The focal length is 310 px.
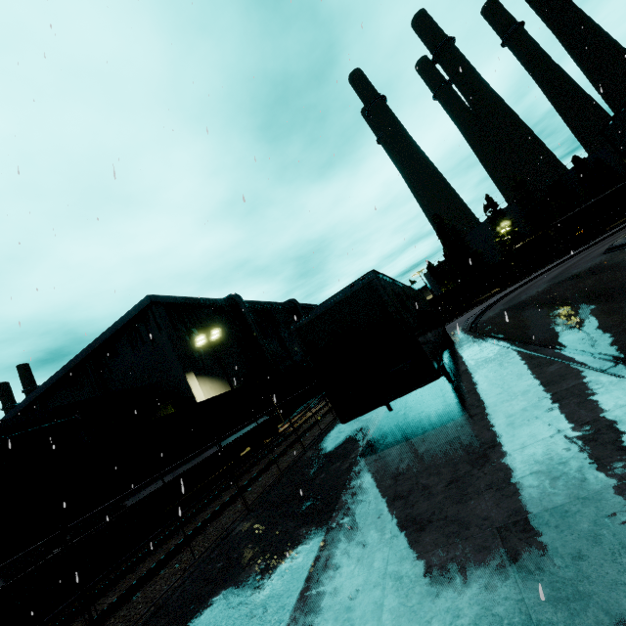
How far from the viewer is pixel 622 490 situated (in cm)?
281

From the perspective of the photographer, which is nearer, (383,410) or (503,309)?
(383,410)

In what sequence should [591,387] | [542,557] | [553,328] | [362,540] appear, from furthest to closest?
[553,328], [591,387], [362,540], [542,557]

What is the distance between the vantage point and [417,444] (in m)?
6.50

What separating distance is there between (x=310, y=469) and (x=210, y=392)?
20.4 meters

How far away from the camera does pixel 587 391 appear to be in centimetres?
482

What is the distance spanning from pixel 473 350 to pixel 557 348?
5.01 m

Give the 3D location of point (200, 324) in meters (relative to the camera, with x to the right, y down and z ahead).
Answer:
(-11.84, 1.18, 32.81)

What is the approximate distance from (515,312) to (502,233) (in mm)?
46080

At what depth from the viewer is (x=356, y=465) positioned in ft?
24.0

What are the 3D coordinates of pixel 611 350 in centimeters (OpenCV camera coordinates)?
(620, 78, 650)

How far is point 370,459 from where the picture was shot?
7.19 meters

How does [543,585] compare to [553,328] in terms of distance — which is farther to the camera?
[553,328]

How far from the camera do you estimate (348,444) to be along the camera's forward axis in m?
11.5

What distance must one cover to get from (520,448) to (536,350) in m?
5.05

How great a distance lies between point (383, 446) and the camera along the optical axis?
7.53 metres

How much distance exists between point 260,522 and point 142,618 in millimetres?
2692

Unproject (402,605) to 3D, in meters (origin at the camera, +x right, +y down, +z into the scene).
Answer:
(0.83, 2.70, 2.89)

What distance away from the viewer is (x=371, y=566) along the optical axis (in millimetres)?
3635

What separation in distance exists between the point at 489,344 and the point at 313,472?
27.7 feet

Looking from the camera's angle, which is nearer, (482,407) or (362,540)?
(362,540)

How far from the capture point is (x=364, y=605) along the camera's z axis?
3131 mm

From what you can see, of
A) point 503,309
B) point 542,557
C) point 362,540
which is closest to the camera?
point 542,557
